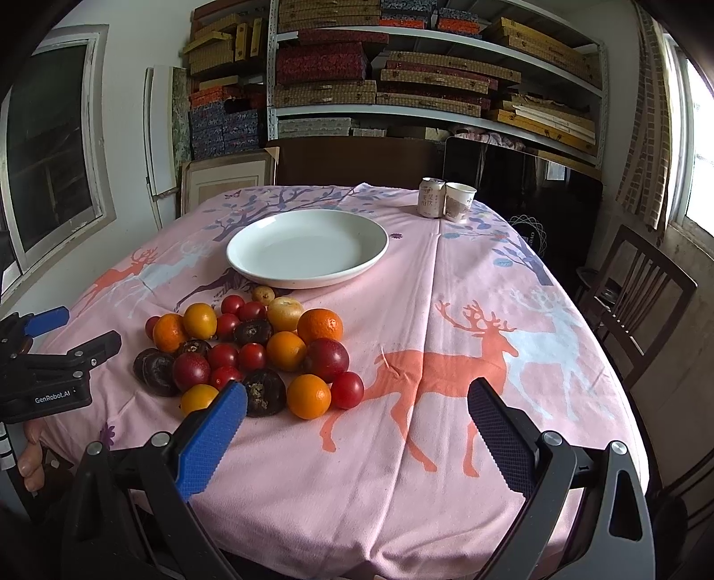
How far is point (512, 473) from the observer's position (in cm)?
6.5

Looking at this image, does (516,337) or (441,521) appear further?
(516,337)

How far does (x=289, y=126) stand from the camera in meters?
1.24

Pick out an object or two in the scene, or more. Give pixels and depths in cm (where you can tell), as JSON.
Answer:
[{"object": "can", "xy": [430, 197], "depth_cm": 59.1}, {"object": "empty white plate", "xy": [308, 247], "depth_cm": 45.5}, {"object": "wooden chair", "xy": [633, 303]}, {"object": "paper cup", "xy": [459, 201], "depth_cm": 56.8}]

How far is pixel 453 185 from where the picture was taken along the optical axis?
1.903ft

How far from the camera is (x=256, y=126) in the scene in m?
1.27

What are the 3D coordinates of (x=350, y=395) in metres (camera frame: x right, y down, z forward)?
(-0.007, 0.074, 0.215)

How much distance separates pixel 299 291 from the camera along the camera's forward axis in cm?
36.3

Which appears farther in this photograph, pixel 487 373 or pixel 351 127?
pixel 351 127

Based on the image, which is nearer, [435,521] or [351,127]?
[435,521]

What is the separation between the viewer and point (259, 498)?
14.4 centimetres

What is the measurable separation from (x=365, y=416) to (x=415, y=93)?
57.94 inches

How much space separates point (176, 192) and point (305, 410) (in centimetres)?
180.3

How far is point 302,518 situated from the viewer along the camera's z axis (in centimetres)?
13.6

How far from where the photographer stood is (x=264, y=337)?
0.871 ft

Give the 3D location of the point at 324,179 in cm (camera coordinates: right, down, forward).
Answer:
(-18.5, -65.9, 134.0)

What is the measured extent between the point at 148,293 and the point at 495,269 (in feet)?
1.88

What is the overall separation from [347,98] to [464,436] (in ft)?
4.77
